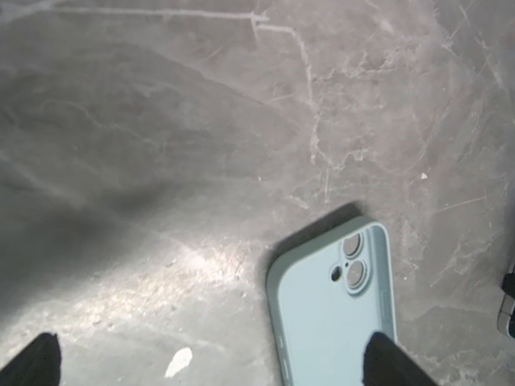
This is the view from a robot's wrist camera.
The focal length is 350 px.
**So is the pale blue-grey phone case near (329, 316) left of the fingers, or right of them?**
Right.

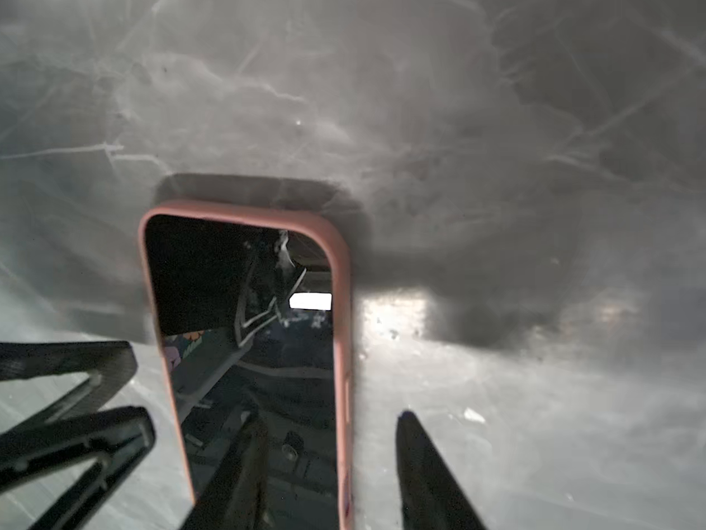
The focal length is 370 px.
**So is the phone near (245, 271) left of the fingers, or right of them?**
Left.

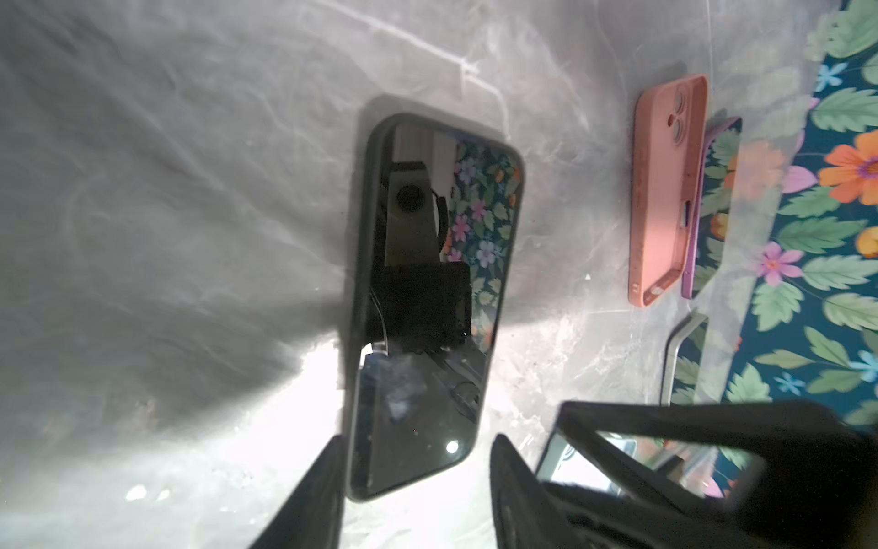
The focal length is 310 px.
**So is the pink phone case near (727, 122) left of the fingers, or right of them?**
Right.

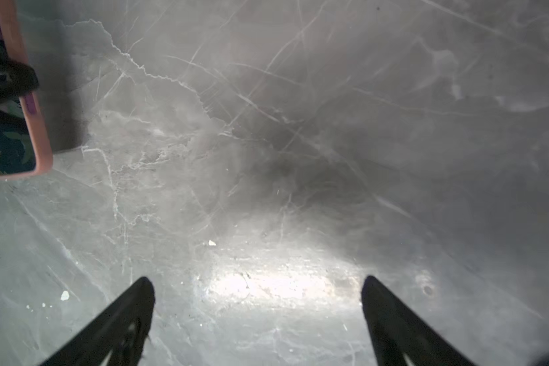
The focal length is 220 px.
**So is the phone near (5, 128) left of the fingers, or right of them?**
Left.

